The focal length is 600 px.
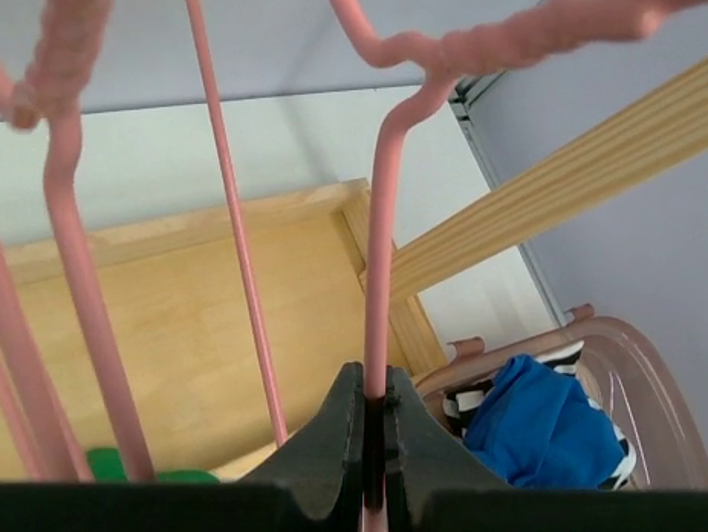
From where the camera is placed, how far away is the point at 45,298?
51.6 cm

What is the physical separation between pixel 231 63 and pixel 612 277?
0.551 m

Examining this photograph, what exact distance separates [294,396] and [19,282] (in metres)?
0.259

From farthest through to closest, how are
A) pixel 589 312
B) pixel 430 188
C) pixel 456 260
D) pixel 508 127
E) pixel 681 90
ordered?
pixel 508 127 > pixel 430 188 > pixel 589 312 > pixel 456 260 > pixel 681 90

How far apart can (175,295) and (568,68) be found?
1.898 ft

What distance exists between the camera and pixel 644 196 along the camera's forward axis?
2.408 ft

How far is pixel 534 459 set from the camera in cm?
53.5

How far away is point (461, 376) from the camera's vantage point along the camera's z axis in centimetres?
58.2

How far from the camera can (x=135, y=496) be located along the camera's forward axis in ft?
0.110

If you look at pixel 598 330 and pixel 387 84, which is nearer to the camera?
pixel 598 330

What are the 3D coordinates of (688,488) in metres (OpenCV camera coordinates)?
(0.402, 0.267, 0.675)

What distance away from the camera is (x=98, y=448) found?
0.487m

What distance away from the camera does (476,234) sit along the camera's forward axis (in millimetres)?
506

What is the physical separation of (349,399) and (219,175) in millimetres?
565

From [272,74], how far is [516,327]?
42.6 cm

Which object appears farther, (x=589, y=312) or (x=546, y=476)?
(x=589, y=312)

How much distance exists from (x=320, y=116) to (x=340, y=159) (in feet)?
0.195

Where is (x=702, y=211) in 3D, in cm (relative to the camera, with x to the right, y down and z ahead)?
(41.0, -6.4, 67.9)

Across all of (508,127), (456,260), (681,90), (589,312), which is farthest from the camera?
(508,127)

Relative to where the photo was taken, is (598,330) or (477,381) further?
(598,330)

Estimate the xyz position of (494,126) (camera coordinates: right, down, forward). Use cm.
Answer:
(21.4, -21.2, 90.6)

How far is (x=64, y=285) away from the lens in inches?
20.74

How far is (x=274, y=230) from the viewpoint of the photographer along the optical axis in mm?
643
